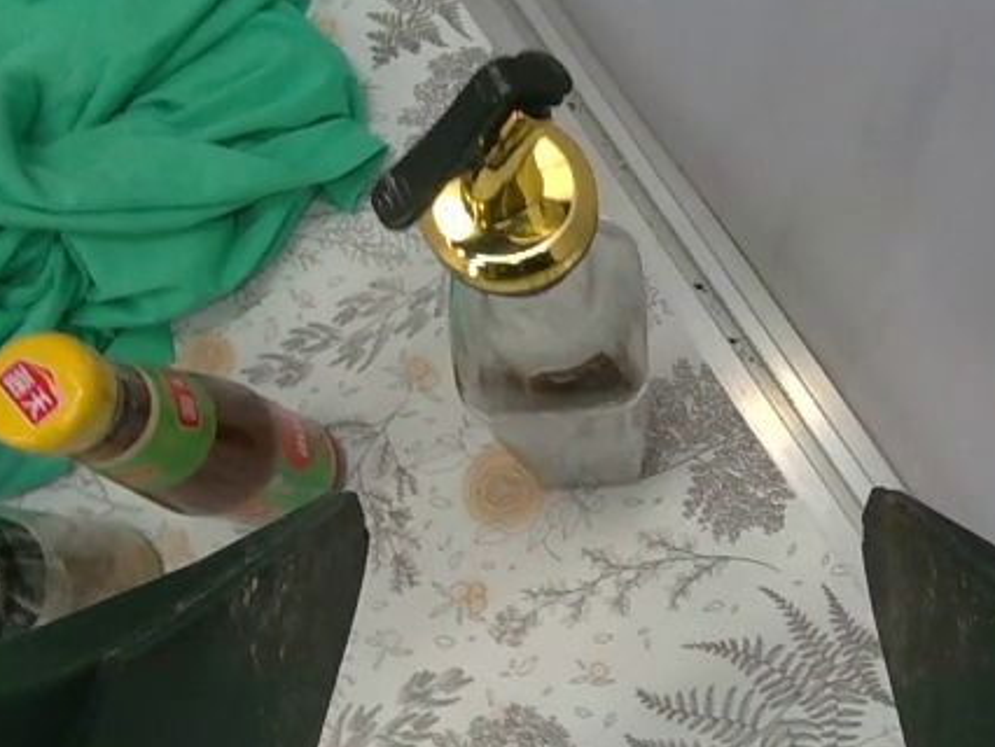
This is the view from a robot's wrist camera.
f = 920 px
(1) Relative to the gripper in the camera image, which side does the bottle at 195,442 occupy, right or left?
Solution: left
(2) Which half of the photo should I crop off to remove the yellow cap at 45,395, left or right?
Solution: left
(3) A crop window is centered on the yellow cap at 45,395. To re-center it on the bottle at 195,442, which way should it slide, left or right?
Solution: right
